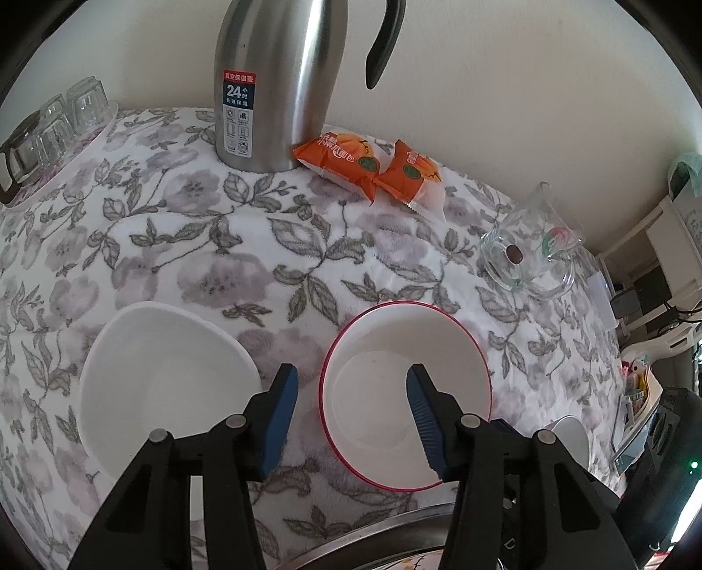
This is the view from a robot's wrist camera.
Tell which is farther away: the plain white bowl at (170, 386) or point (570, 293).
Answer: Point (570, 293)
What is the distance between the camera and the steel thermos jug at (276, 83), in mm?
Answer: 169 millimetres
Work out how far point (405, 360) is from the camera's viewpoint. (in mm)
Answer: 212 millimetres
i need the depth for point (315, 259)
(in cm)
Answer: 22.7 centimetres
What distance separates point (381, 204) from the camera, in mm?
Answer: 274 millimetres
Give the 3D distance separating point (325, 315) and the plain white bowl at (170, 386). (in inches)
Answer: 5.2 inches
